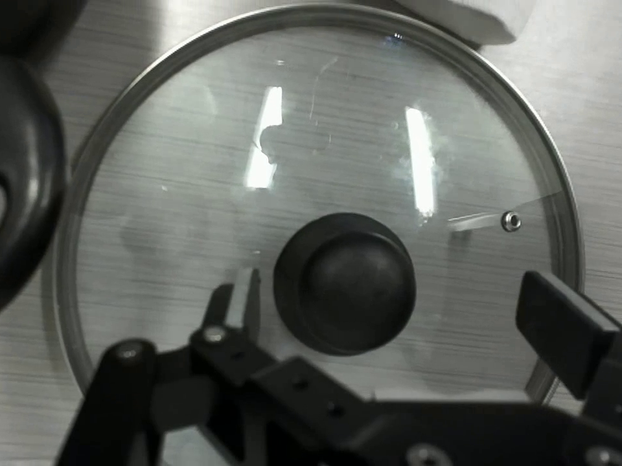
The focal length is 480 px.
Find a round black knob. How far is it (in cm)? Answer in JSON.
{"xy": [345, 274], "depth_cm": 17.9}
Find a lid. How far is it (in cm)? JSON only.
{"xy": [321, 153], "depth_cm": 22.4}
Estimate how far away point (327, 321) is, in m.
0.180
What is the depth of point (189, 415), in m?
0.114
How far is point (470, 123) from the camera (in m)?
0.230
